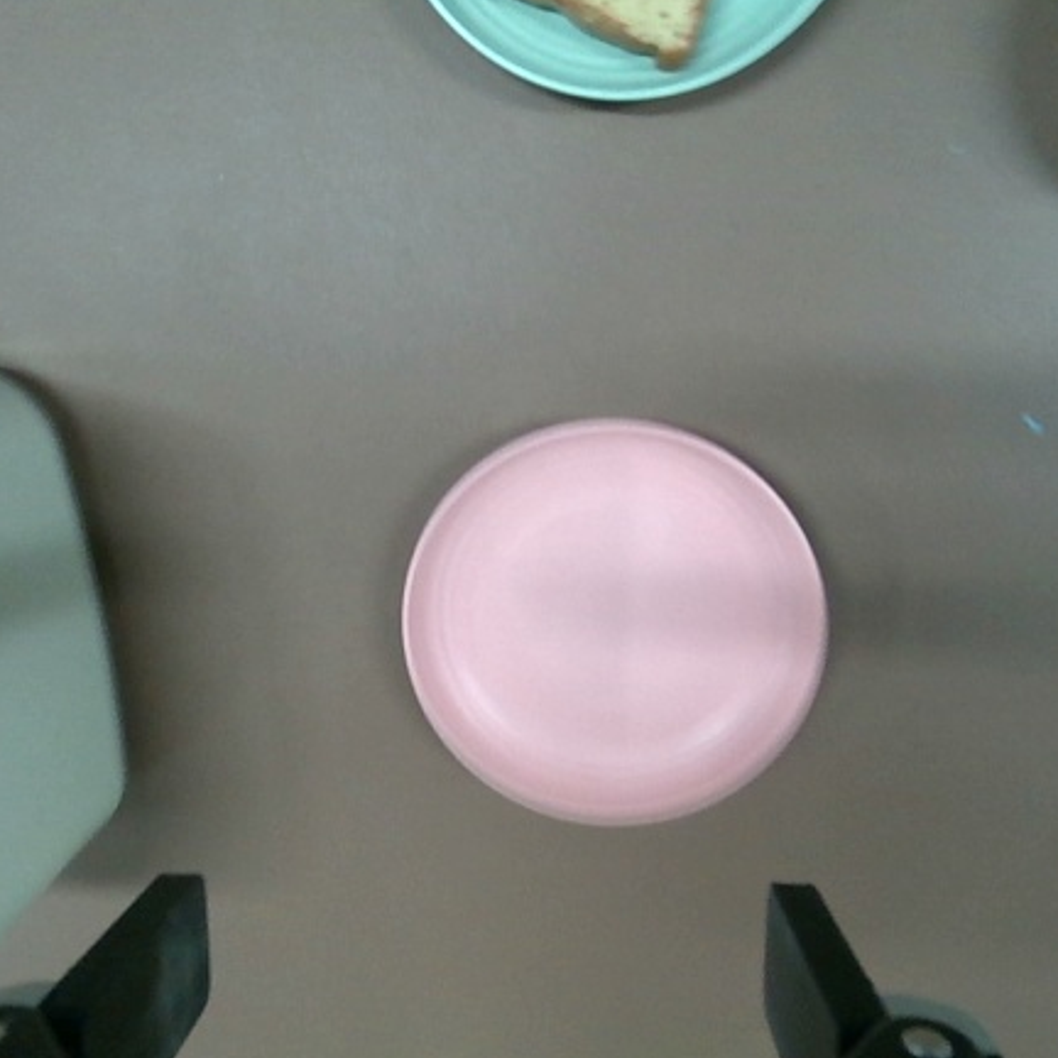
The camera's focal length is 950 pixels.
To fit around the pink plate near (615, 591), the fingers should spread 7.9 inches.
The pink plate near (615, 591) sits 18.2 inches from the camera.
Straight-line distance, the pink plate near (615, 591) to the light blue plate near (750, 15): 9.9 inches.
